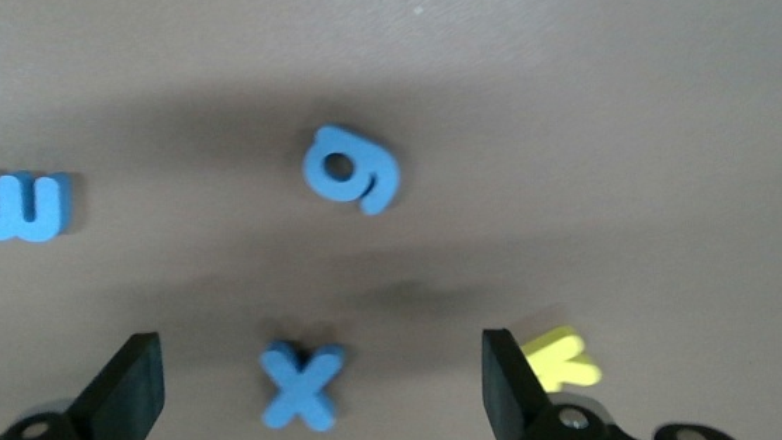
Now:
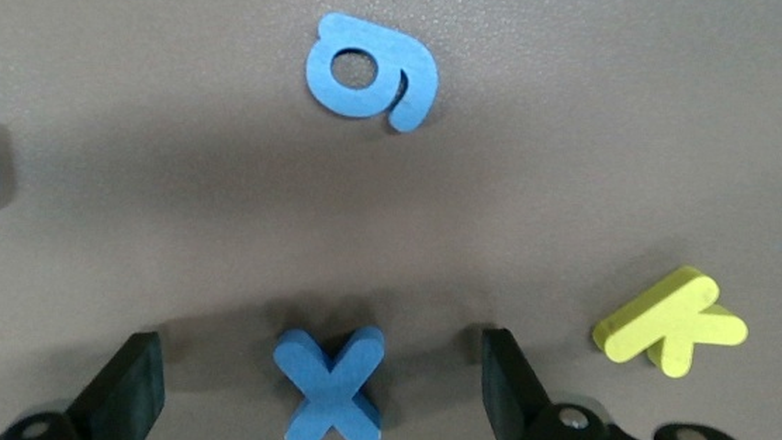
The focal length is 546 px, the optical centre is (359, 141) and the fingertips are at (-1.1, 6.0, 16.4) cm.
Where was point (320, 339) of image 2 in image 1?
[295, 349]
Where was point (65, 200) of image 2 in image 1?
[122, 232]
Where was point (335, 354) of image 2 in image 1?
[305, 361]
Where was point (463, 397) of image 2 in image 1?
[395, 400]
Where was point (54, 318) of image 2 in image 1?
[101, 312]
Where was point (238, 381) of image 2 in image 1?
[230, 372]
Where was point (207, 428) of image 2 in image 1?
[205, 403]
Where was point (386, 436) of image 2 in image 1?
[337, 422]
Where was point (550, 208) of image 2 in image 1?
[473, 274]
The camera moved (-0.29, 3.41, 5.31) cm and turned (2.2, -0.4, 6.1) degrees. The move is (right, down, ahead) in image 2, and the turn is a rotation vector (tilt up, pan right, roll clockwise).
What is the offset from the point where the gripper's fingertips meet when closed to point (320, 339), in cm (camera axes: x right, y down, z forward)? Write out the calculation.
Same point in image 1: (295, 349)
Lens distortion: small
Without the rotation = (295, 349) rotated by (-2.2, 0.4, -6.1) degrees = (322, 379)
Shift in y = 379 - 339 = 40 px
Pixels from centre = 379 - 141 = 238 px
Depth = (focal length · move down - pixels from centre · move ahead) / shift = (546 · 3.41 - 238 · 5.31) / 40 = (1861.86 - 1263.78) / 40 = 598.08 / 40 = 15.0 cm
Right of the camera = (x - centre x) · depth / focal length = (320 - 359) · 15.0 / 546 = -1.1 cm
Down from the camera = (y - centre y) · depth / focal length = (339 - 141) · 15.0 / 546 = 5.4 cm
Offset = (right, down, depth) - fingertips = (-1.1, 5.4, 15.0) - (-1.1, 6.0, 16.4) = (0.0, -0.6, -1.4) cm
Between the fingers? yes
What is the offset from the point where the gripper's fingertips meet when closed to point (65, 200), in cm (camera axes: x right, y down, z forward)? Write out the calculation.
Same point in image 1: (122, 232)
Lens distortion: small
Without the rotation = (122, 232) rotated by (-2.2, 0.4, -6.1) degrees = (137, 278)
Shift in y = 278 - 200 = 78 px
Pixels from centre = 278 - 141 = 137 px
Depth = (focal length · move down - pixels from centre · move ahead) / shift = (546 · 3.41 - 137 · 5.31) / 78 = (1861.86 - 727.47) / 78 = 1134.39 / 78 = 14.5 cm
Right of the camera = (x - centre x) · depth / focal length = (65 - 359) · 14.5 / 546 = -7.8 cm
Down from the camera = (y - centre y) · depth / focal length = (200 - 141) · 14.5 / 546 = 1.6 cm
Offset = (right, down, depth) - fingertips = (-7.8, 1.6, 14.5) - (-1.1, 6.0, 16.4) = (-6.7, -4.4, -1.9) cm
Between the fingers? no
